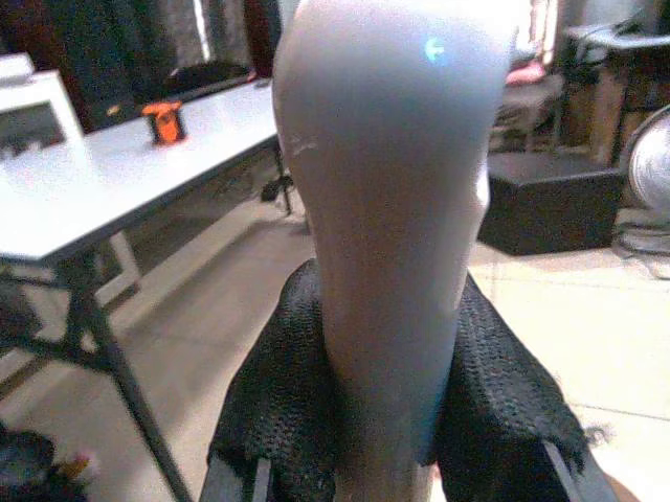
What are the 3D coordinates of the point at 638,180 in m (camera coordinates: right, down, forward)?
(0.948, -0.234, 1.338)

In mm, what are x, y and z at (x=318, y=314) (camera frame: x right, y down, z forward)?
(-3, 9, 67)

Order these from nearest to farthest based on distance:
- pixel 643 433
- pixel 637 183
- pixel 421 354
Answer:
pixel 421 354 < pixel 643 433 < pixel 637 183

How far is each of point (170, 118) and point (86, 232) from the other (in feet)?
1.512

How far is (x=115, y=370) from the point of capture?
0.630 m

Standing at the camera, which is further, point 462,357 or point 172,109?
point 172,109

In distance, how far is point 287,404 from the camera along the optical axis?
0.058 metres

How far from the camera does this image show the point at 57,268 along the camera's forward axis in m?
0.518

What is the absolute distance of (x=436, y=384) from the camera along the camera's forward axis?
0.197 ft

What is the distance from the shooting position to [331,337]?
6.1 cm

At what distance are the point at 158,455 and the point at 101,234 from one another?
0.395 meters

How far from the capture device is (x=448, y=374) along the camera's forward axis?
2.45 inches

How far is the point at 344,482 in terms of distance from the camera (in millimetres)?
73

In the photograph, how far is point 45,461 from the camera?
0.874 m

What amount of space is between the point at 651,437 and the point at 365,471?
3.436 feet

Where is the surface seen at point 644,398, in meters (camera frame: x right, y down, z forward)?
(0.662, 0.312, 0.918)

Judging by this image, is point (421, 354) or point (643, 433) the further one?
point (643, 433)

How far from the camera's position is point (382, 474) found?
6.9 centimetres

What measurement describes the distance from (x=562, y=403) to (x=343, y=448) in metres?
0.036

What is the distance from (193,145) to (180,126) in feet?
0.292

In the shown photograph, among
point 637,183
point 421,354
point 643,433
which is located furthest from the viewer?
point 637,183
